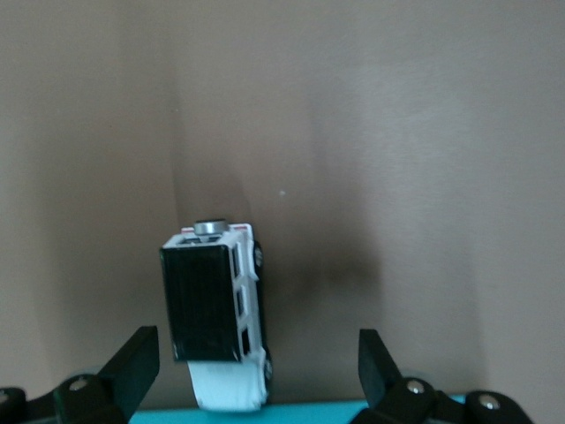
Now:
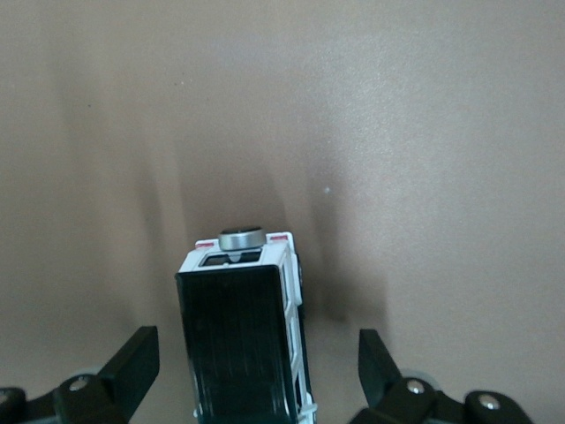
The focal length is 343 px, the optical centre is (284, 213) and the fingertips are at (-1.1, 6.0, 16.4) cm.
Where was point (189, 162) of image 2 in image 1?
[181, 169]
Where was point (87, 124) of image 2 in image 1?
[107, 140]
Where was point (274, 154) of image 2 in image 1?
[243, 165]
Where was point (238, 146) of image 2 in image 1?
[217, 158]
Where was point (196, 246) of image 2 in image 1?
[181, 232]
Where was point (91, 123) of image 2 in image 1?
[110, 139]
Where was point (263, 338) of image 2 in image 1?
[216, 297]
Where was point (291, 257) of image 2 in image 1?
[247, 242]
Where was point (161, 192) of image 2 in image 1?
[160, 191]
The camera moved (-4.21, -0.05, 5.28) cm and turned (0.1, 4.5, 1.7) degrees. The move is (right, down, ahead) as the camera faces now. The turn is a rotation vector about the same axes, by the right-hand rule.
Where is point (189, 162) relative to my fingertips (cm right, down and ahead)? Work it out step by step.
Match in image 1: (181, 169)
Lens distortion: small
Without the rotation = (181, 169) rotated by (-0.1, -4.5, -1.7) degrees = (150, 172)
Disparity in x = 150 − 189 = -39 px
Pixels from centre = 150 − 284 = -134 px
Depth = (focal length × move right − pixels from centre × move ahead) ÷ disparity = (343 × (-4.21) − (-134) × 5.28) ÷ (-39) = (-1444.03 − (-707.52)) ÷ (-39) = -736.51 ÷ (-39) = 18.9 cm
Right of the camera = (x − centre x) × depth ÷ focal length = (189 − 284) × 18.9 ÷ 343 = -5.2 cm
Down from the camera = (y − centre y) × depth ÷ focal length = (162 − 213) × 18.9 ÷ 343 = -2.8 cm
Offset = (right, down, depth) − fingertips = (-5.2, -2.8, 18.9) − (-1.1, 6.0, 16.4) = (-4.1, -8.8, 2.5) cm
Would closing now pinch that exact spot? no
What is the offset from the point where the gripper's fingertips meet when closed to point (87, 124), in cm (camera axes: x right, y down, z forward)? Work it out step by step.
Match in image 1: (107, 140)
Lens distortion: small
Without the rotation = (107, 140) rotated by (-0.1, -4.5, -1.7) degrees = (69, 143)
Disparity in y = 143 − 124 = 19 px
Pixels from centre = 143 − 213 = -70 px
Depth = (focal length × move down − pixels from centre × move ahead) ÷ disparity = (343 × (-0.05) − (-70) × 5.28) ÷ 19 = (-17.15 − (-369.6)) ÷ 19 = 352.45 ÷ 19 = 18.6 cm
Right of the camera = (x − centre x) × depth ÷ focal length = (87 − 284) × 18.6 ÷ 343 = -10.7 cm
Down from the camera = (y − centre y) × depth ÷ focal length = (124 − 213) × 18.6 ÷ 343 = -4.8 cm
Offset = (right, down, depth) − fingertips = (-10.7, -4.8, 18.6) − (-1.1, 6.0, 16.4) = (-9.6, -10.8, 2.2) cm
Would closing now pinch that exact spot? no
